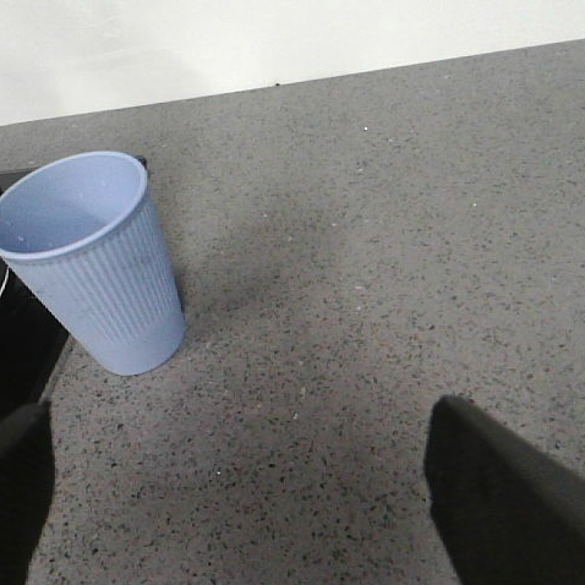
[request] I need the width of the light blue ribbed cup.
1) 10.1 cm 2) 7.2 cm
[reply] 2
